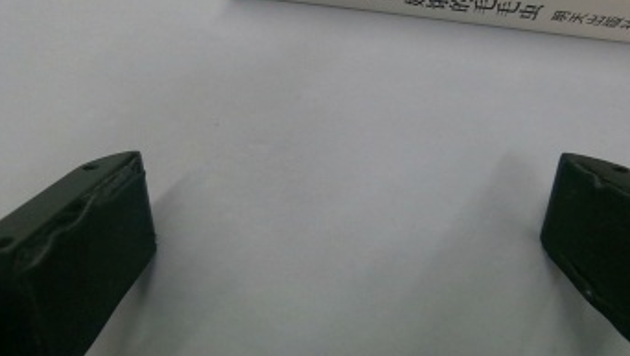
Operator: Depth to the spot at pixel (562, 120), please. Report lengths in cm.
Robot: Estimated at 10.8 cm.
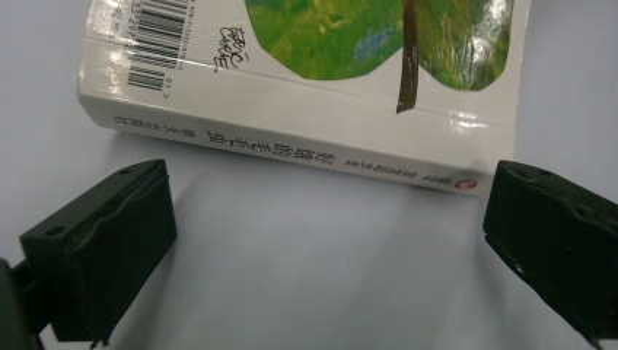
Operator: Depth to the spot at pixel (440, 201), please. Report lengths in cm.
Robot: Estimated at 10.6 cm.
